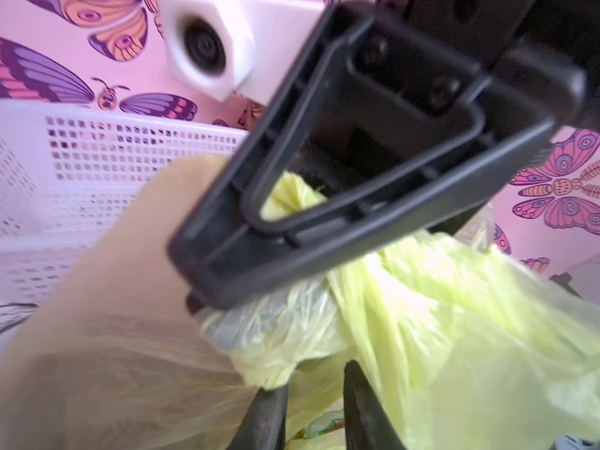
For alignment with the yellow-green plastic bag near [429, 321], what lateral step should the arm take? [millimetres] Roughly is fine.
right by 32
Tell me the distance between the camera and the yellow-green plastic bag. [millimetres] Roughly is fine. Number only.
76
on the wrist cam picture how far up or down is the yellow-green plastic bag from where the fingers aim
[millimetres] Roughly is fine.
up by 31
